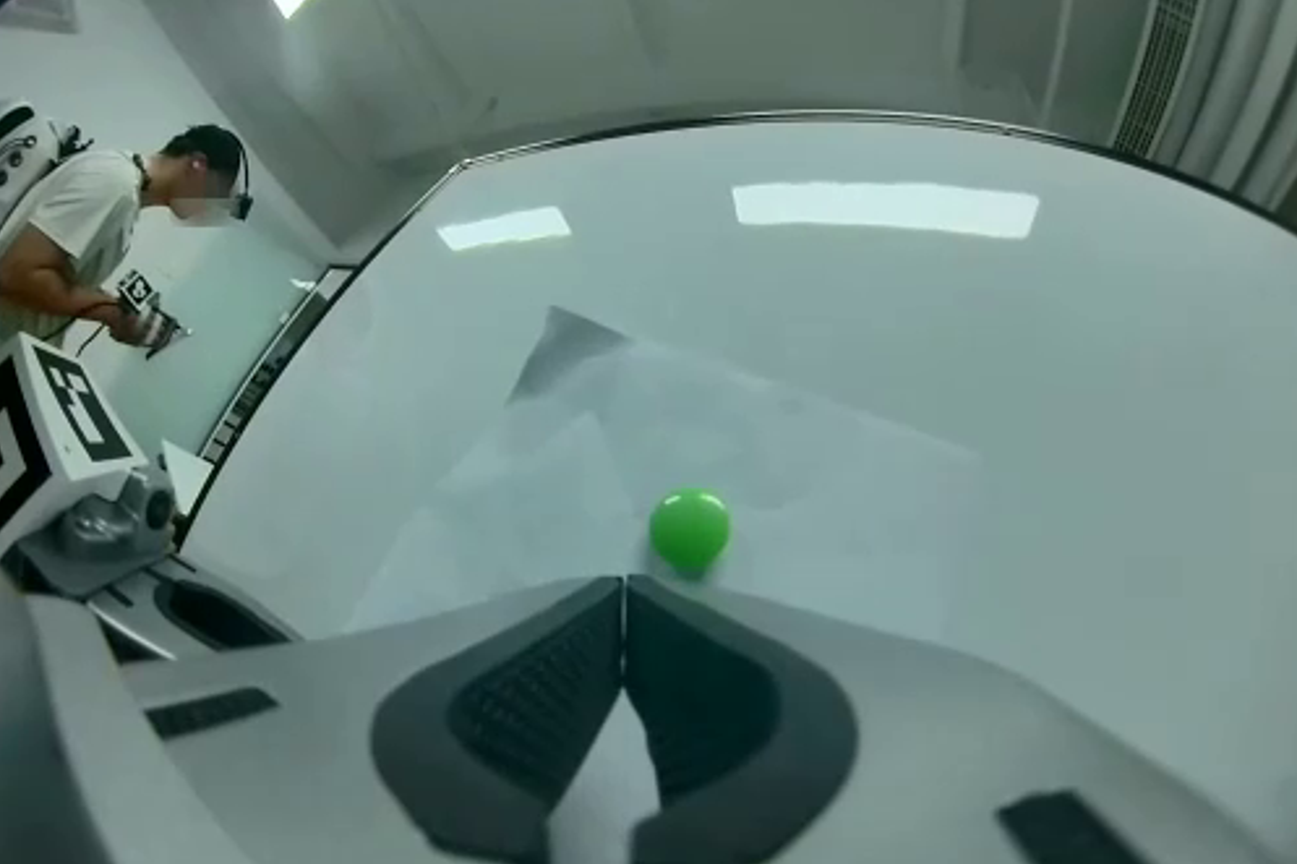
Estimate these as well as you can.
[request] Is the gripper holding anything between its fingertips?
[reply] No, the fingertips are closed together with nothing held between them.
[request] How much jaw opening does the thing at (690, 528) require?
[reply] 30 mm
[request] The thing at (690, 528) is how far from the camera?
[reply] 139 mm
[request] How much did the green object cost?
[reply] The photo doesn't show its price, so I can't tell.
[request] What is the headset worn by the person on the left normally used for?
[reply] Listening to audio or talking to others.
